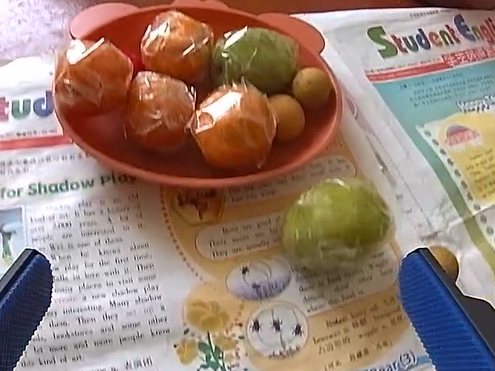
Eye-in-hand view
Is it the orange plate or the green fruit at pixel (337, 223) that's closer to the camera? Pretty sure it's the green fruit.
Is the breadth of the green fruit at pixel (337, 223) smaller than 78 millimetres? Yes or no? yes
